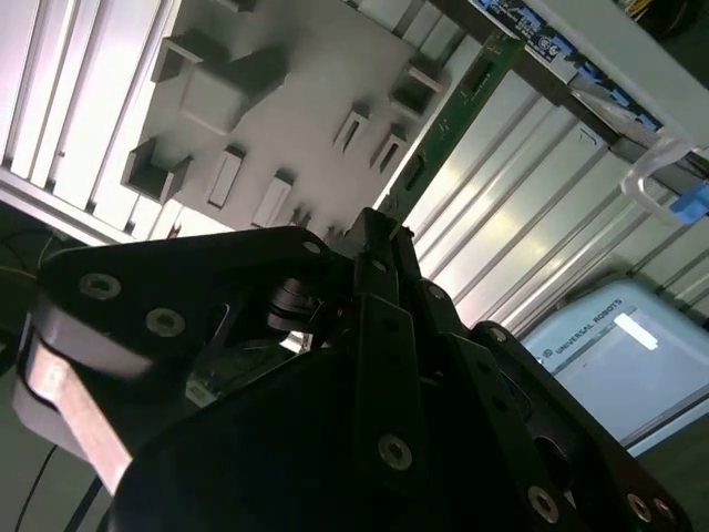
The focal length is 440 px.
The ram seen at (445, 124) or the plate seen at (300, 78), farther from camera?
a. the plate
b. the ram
a
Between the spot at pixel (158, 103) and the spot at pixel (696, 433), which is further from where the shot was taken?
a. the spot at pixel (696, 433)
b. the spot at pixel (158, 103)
a
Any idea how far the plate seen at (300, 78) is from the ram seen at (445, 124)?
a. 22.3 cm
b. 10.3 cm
a
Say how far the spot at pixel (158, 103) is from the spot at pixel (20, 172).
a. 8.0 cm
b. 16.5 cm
b
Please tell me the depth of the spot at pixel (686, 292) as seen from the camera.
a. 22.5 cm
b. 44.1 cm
b
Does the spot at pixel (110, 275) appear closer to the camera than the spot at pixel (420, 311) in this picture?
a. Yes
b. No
a
